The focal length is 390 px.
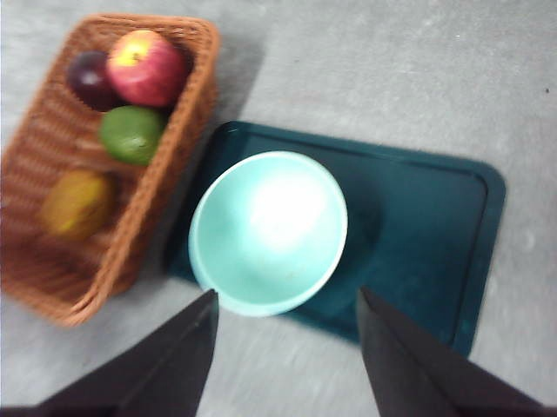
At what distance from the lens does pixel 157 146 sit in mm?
361

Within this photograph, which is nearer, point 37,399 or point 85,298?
point 85,298

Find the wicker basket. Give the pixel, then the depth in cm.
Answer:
(52, 278), 36.4 cm

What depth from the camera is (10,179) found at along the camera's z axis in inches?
15.79

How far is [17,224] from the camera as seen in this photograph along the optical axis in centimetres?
41.1

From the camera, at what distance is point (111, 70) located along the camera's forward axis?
36.6 cm

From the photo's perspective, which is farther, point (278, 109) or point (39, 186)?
point (39, 186)

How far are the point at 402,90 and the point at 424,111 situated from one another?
0.03 metres

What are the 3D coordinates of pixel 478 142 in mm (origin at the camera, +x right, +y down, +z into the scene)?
(157, -53, 321)

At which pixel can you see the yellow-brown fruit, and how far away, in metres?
[77, 206], 0.358 metres

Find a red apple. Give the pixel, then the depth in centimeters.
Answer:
(146, 69), 35.7 centimeters

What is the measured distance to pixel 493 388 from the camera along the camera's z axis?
0.07m

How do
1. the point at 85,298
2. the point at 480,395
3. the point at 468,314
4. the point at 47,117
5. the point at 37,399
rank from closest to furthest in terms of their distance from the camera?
1. the point at 480,395
2. the point at 468,314
3. the point at 85,298
4. the point at 37,399
5. the point at 47,117

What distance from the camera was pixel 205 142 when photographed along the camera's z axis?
40.3 centimetres

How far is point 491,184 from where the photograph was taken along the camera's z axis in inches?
11.85

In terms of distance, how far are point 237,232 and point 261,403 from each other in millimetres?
137

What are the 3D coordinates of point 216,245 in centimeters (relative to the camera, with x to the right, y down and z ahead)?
(-5.6, 3.1, 31.6)

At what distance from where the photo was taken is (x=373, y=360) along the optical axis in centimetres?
10.3

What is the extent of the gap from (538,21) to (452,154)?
14.4 centimetres

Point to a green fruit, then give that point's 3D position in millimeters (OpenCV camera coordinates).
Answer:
(131, 134), at (-139, -66, 355)

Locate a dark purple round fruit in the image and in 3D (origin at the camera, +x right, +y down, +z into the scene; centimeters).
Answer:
(90, 80), at (-18.7, -12.2, 37.8)

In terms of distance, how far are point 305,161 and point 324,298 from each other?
4.38 inches
